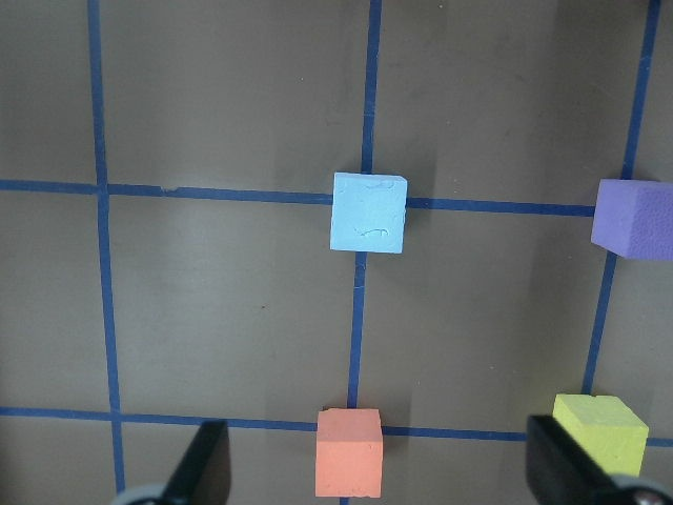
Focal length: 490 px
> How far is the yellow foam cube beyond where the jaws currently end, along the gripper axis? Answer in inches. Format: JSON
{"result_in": 10.5}
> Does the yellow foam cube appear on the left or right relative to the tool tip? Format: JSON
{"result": "right"}
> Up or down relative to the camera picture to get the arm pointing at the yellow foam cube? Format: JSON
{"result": "down"}
